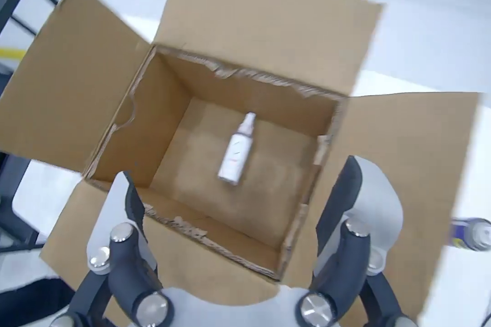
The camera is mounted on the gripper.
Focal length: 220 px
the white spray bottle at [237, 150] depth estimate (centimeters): 40.6
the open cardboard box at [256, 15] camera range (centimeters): 29.7
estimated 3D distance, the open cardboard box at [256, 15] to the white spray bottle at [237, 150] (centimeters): 22.0
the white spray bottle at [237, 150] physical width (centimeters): 4.2
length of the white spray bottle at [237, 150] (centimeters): 13.8
